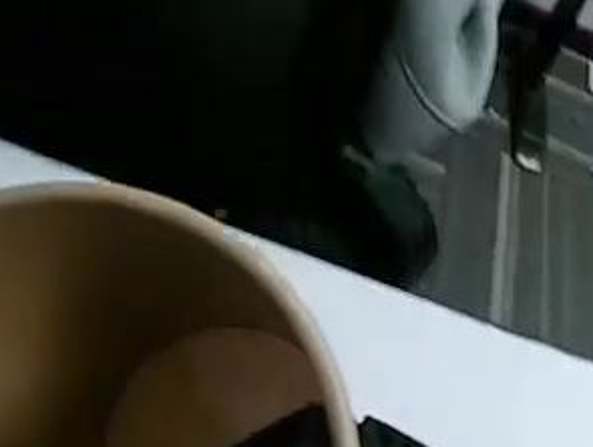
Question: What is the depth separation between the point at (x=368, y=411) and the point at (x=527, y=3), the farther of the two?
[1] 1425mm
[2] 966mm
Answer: [1] 1425mm

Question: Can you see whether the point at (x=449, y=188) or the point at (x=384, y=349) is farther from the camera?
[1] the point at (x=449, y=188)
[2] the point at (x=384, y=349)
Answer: [1] the point at (x=449, y=188)

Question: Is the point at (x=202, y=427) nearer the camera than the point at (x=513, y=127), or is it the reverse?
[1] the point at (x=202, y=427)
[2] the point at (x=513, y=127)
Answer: [1] the point at (x=202, y=427)

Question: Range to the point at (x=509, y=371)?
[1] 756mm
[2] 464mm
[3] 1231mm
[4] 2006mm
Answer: [2] 464mm

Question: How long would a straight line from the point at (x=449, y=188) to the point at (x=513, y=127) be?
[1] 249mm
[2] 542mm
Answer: [1] 249mm

